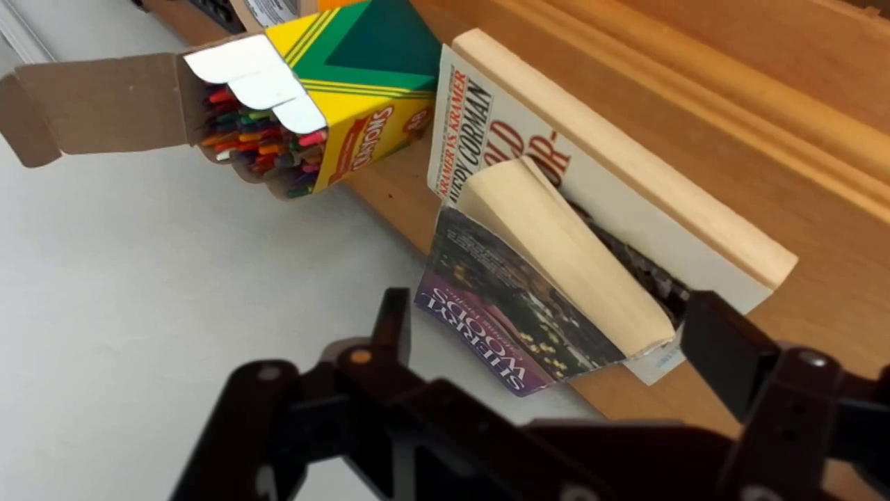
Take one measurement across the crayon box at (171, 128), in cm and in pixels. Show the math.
Actual size ≈ 19.8 cm
Edge pixels: (19, 157), (436, 78)
Apparent size = √((436 − 19)² + (157 − 78)²) = 424 px
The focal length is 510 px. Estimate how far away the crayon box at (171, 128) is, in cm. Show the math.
Distance = focal length × actual size / apparent size = 510 × 19.8 / 424 = 23.8 cm
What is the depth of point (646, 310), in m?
0.222
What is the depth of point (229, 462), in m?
0.084
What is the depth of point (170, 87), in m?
0.236
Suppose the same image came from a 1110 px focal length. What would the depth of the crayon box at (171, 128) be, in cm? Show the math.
Distance = focal length × actual size / apparent size = 1110 × 19.8 / 424 = 51.8 cm
